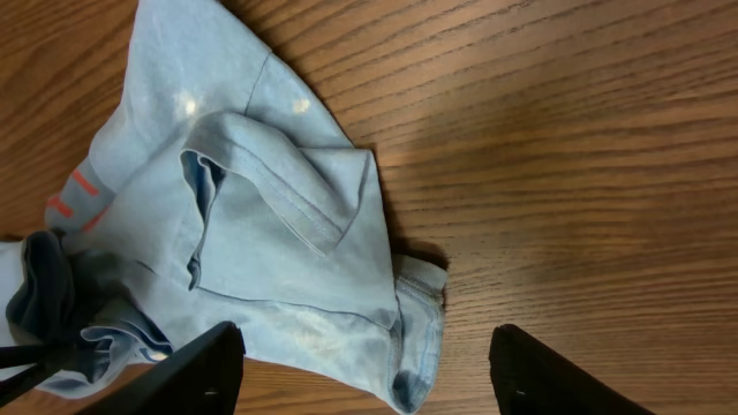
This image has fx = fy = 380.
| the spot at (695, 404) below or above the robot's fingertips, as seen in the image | below |
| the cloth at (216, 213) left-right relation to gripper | left |
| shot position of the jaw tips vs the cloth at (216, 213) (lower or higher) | lower |
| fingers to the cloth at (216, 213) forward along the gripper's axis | 0.111 metres |
